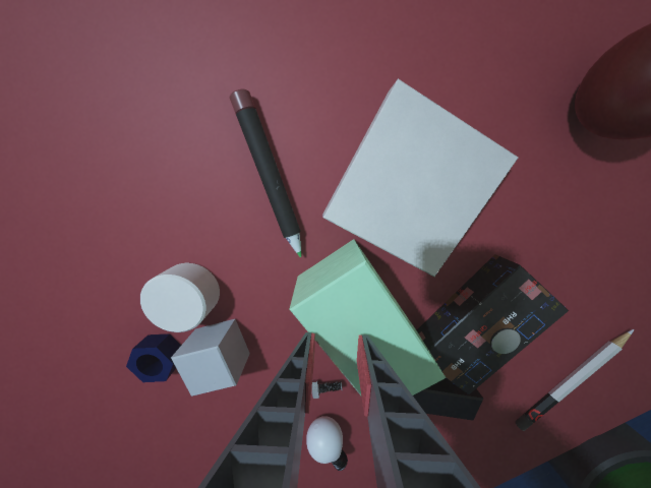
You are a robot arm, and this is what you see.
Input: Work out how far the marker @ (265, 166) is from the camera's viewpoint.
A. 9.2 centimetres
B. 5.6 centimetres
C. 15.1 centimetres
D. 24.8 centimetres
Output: C
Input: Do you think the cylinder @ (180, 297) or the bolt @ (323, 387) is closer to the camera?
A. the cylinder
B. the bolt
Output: A
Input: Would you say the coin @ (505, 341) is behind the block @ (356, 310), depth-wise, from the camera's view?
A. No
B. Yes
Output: B
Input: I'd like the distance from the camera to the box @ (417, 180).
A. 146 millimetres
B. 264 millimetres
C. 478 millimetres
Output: A
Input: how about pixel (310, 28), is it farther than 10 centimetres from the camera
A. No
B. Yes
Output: B
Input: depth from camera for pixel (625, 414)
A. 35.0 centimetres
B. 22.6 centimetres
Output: B
